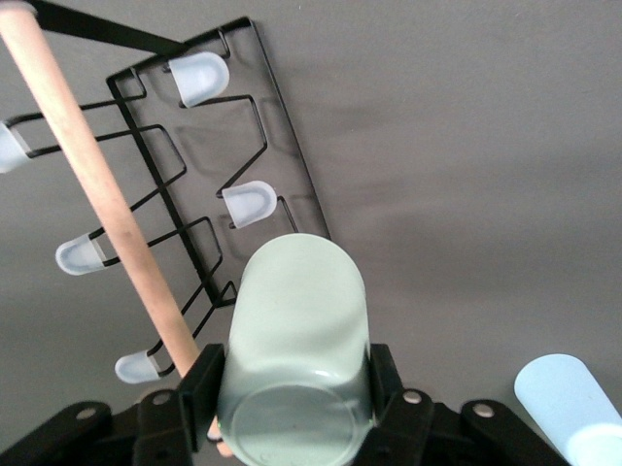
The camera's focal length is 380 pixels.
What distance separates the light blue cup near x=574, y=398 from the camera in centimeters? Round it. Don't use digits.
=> thirty-four centimetres
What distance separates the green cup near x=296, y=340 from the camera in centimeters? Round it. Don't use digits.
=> thirteen centimetres
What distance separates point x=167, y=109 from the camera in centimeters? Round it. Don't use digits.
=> thirty-one centimetres
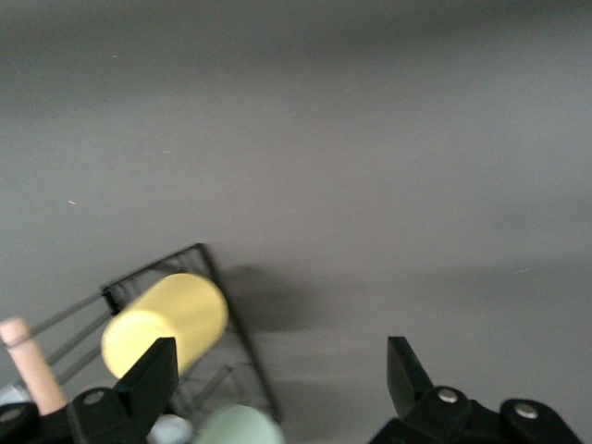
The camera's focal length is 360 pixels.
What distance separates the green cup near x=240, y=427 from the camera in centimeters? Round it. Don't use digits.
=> thirty-two centimetres
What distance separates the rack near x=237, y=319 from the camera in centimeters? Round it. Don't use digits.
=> forty centimetres
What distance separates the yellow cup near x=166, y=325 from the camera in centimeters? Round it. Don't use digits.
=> twenty-five centimetres
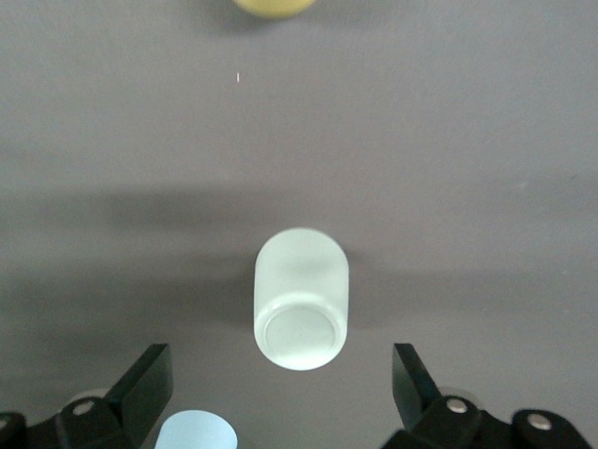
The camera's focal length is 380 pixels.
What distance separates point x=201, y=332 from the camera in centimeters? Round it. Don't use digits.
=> thirty-two centimetres
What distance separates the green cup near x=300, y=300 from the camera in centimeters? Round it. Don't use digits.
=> twenty-one centimetres
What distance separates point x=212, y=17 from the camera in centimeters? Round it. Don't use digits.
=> twenty-four centimetres
